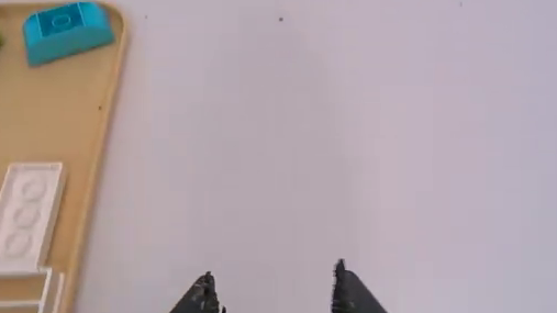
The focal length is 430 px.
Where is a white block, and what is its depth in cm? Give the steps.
Location: (17, 242)
Edge pixels: (7, 271), (41, 164)
Apparent span = √((41 - 7)² + (271 - 164)²) = 112 px
Physical span ≈ 6.4 cm
Distance from the camera = focal length · physical span / apparent span = 430 · 6.4 / 112 = 24.6 cm
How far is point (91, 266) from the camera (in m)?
0.23
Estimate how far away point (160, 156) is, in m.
0.27
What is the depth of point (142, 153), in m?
0.27
